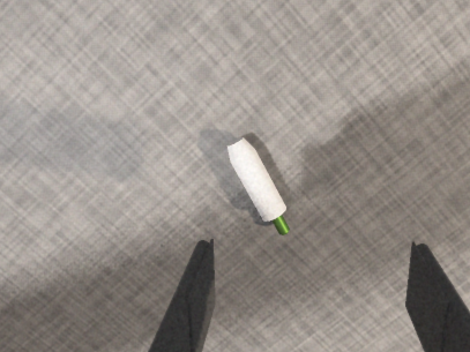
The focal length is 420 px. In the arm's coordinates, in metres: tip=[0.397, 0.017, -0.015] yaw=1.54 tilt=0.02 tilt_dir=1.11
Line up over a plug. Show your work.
Plug: at (258, 184)
Where the gripper would land: (302, 194)
Gap right in the image ≈ -0.020 m
Gap up in the image ≈ 0.009 m
Image right, in the arm's axes = (cos(yaw), sin(yaw)) = (cos(1.54), sin(1.54)) = (0.031, 1.000)
Image up, in the arm's axes = (-sin(yaw), cos(yaw)) = (-1.000, 0.031)
Move = gap right × image right + gap up × image up = -0.020 × (0.031, 1.000) + 0.009 × (-1.000, 0.031) = (-0.010, -0.020) m
New position = tip + move = (0.397, 0.017) + (-0.010, -0.020) = (0.387, -0.003) m
Distance to move = √((-0.010)² + (-0.020)²) = 0.022 m
Lined up before moving (within 0.02 m)? 0.022 ≥ 0.02, so no
